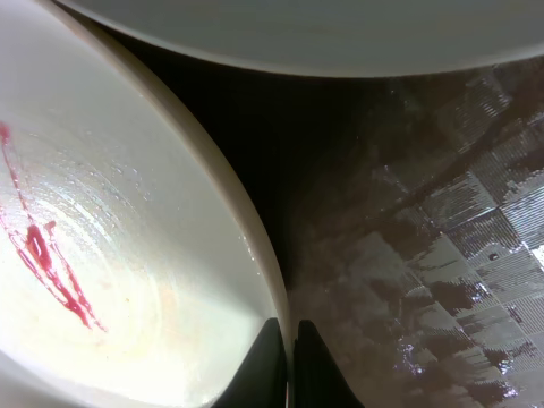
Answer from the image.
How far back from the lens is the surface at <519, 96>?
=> 6.4 cm.
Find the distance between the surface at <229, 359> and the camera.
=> 11.6 cm.
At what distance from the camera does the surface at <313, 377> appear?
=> 6.3 cm.
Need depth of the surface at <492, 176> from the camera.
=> 7.3 cm.
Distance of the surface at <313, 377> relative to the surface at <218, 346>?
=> 5.9 cm.
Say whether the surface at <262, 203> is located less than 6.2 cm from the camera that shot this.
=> No.
